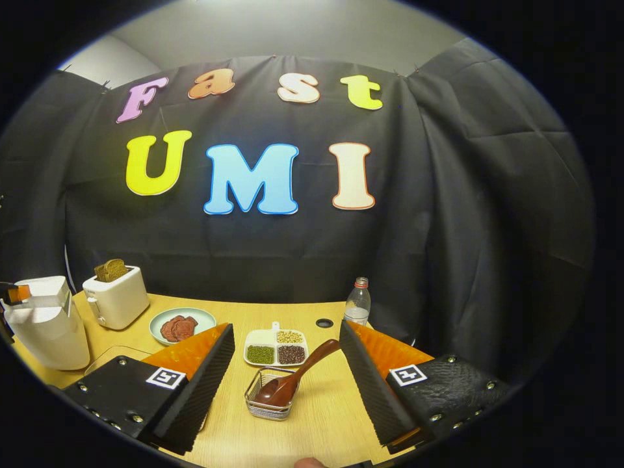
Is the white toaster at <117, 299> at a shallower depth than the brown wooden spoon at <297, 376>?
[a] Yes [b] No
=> [b]
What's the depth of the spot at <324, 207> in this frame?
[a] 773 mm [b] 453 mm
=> [a]
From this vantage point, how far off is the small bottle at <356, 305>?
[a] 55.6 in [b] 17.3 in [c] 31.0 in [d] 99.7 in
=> [b]
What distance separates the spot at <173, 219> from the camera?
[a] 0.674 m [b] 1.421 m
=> [a]
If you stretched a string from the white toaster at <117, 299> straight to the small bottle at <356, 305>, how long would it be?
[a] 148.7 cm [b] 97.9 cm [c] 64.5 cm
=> [c]
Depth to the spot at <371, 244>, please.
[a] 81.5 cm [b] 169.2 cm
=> [a]
